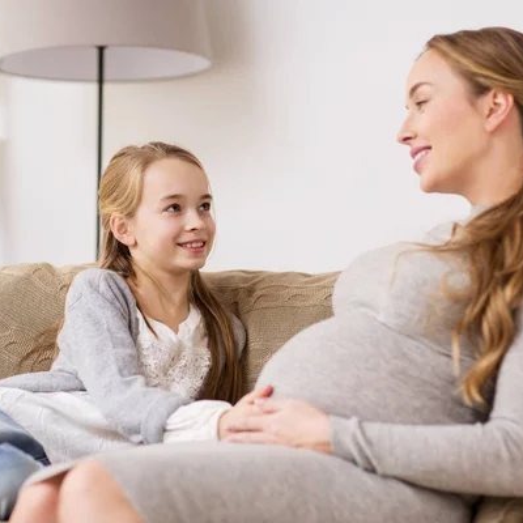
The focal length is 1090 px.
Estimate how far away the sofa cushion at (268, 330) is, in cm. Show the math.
Edge pixels: (203, 276), (338, 276)
True size ≈ 25.7 cm
Size in the image = 338 - 203 = 135 px
Depth = focal length · true size / size in the image = 1090 · 25.7 / 135 = 207.5 cm
